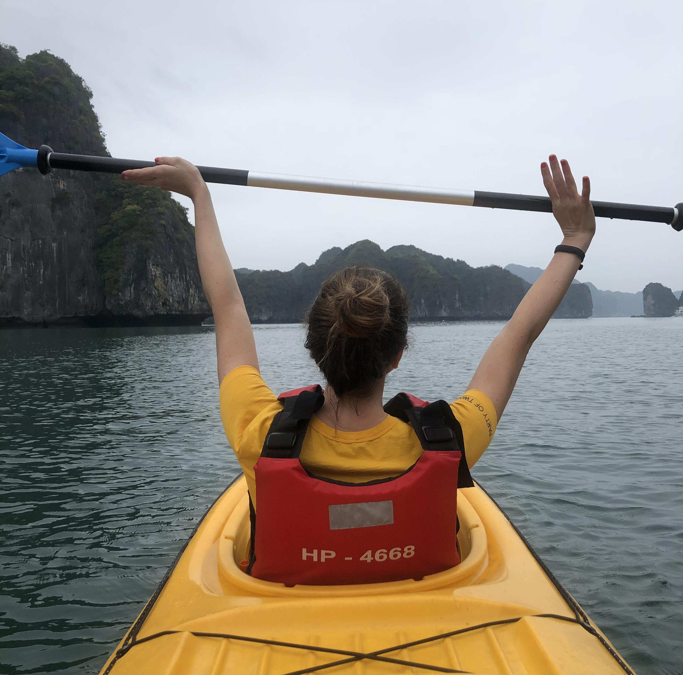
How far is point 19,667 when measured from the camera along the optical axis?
2.84 m

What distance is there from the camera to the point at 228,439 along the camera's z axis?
1467 mm

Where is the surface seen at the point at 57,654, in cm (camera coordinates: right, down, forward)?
(-157, 175, 294)

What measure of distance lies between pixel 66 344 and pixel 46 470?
24.7 meters

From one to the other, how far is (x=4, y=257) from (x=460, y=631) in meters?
56.6

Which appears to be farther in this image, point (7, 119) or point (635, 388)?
point (7, 119)

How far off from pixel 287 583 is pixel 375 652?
34 cm

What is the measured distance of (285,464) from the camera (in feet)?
4.53

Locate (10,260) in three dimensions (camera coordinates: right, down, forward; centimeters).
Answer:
(-3011, -705, 4844)

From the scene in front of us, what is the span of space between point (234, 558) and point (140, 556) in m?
2.20

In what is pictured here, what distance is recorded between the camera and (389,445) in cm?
148

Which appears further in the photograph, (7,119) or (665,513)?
(7,119)

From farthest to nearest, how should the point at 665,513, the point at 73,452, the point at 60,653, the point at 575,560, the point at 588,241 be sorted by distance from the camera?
the point at 73,452
the point at 665,513
the point at 575,560
the point at 60,653
the point at 588,241

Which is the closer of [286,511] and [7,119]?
[286,511]

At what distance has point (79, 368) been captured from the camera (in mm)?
16859

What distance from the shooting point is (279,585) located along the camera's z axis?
1.59m

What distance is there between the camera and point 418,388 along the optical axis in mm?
14039

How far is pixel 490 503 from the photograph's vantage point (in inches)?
121

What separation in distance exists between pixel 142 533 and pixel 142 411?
6098mm

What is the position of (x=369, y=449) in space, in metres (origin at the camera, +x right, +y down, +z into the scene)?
(0.08, 0.31, 1.47)

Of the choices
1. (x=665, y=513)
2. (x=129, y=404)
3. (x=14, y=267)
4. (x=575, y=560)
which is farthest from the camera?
(x=14, y=267)

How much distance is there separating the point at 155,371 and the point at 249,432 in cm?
1653

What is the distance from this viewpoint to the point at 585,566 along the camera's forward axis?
4.00 metres
